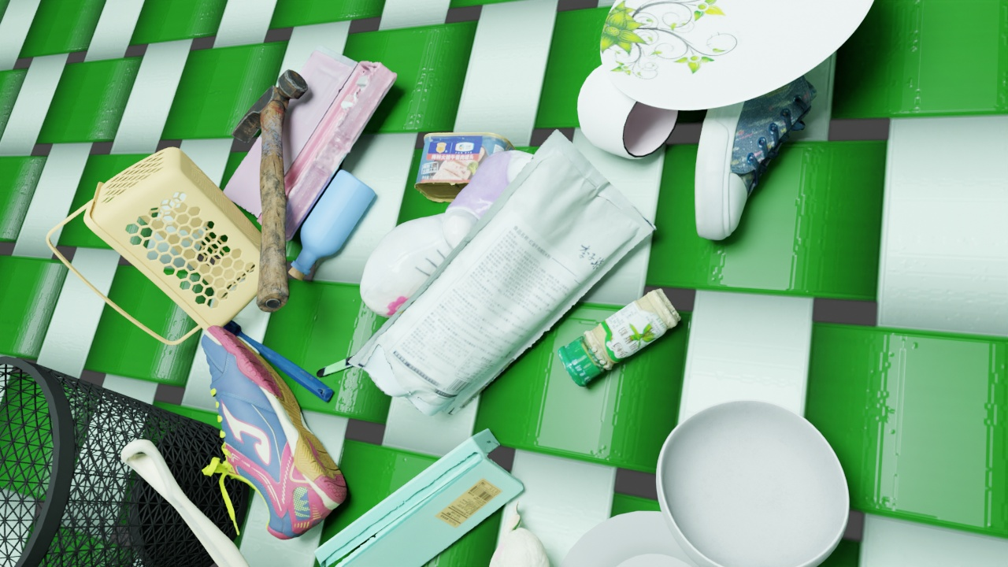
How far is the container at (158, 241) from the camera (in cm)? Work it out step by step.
Opposite edges: (99, 182), (232, 319)
Actual size ≈ 21.1 cm
Size in pixels = √((232 − 99)² + (319 − 182)²) = 191 px
Focal length ≈ 720 px
Depth = focal length × actual size / size in pixels = 720 × 21.1 / 191 = 79.5 cm
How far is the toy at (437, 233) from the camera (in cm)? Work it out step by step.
Opposite edges: (509, 150), (369, 309)
Actual size ≈ 20.2 cm
Size in pixels = √((509 − 369)² + (309 − 150)²) = 212 px
Depth = focal length × actual size / size in pixels = 720 × 20.2 / 212 = 68.6 cm
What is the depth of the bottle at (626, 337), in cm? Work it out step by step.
Opposite edges: (566, 370), (671, 303)
Actual size ≈ 11.1 cm
Size in pixels = √((671 − 566)² + (370 − 303)²) = 125 px
Depth = focal length × actual size / size in pixels = 720 × 11.1 / 125 = 63.9 cm
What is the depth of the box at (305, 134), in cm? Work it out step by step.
Opposite edges: (360, 61), (258, 221)
Actual size ≈ 22.9 cm
Size in pixels = √((360 − 258)² + (221 − 61)²) = 190 px
Depth = focal length × actual size / size in pixels = 720 × 22.9 / 190 = 86.8 cm
